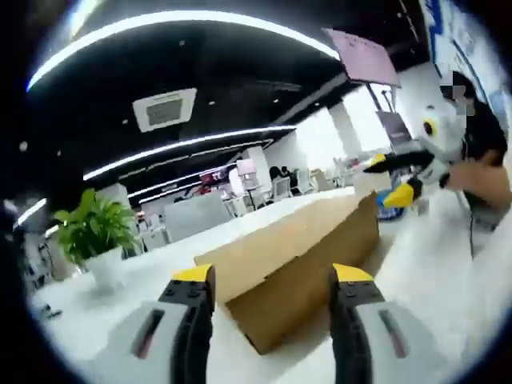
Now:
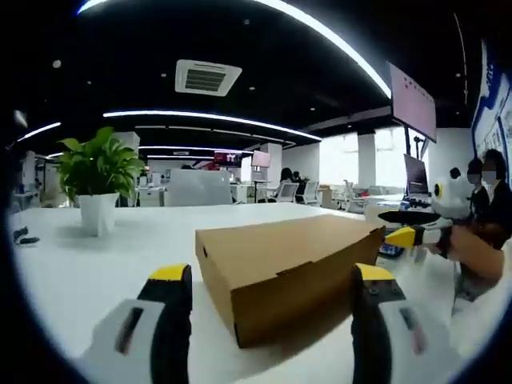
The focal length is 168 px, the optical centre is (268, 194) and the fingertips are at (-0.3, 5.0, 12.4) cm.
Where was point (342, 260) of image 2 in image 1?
[335, 243]
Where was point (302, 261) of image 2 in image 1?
[289, 258]
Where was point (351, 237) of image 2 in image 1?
[337, 218]
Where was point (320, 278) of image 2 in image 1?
[312, 271]
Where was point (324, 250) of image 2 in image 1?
[312, 240]
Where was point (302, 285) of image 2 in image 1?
[295, 281]
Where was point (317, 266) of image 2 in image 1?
[305, 259]
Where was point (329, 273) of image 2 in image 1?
[320, 262]
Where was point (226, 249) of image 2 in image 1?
[225, 266]
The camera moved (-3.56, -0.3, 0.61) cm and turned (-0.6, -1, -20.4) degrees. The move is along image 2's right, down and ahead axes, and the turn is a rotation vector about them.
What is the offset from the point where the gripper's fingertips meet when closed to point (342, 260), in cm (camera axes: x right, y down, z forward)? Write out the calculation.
In image 1: (335, 243)
Lens distortion: too large to triangulate
Estimated depth ≈ 17.9 cm
Right of the camera ≈ 9.1 cm
Down from the camera ≈ 8.0 cm
From the fingertips = (right, down, depth) - fingertips = (9.1, 8.0, 17.9) - (-0.3, 5.0, 12.4) = (9.4, 3.0, 5.5) cm
Would the fingertips close on that exact spot? no
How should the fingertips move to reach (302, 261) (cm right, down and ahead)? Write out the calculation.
In image 1: (289, 258)
Lens distortion: too large to triangulate
Estimated depth ≈ 15.1 cm
Right of the camera ≈ 3.4 cm
Down from the camera ≈ 6.5 cm
From the fingertips = (right, down, depth) - fingertips = (3.4, 6.5, 15.1) - (-0.3, 5.0, 12.4) = (3.7, 1.5, 2.7) cm
Would the fingertips close on that exact spot? no
